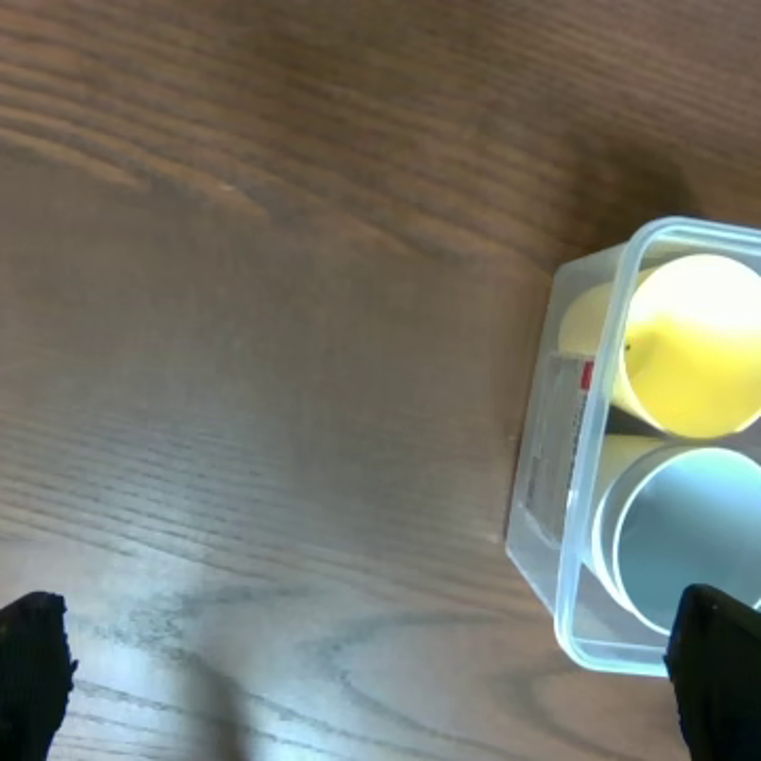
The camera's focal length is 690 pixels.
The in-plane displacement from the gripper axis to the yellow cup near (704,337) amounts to 16.4cm to the right and 5.0cm down.
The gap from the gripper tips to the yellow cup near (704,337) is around 28.4cm.
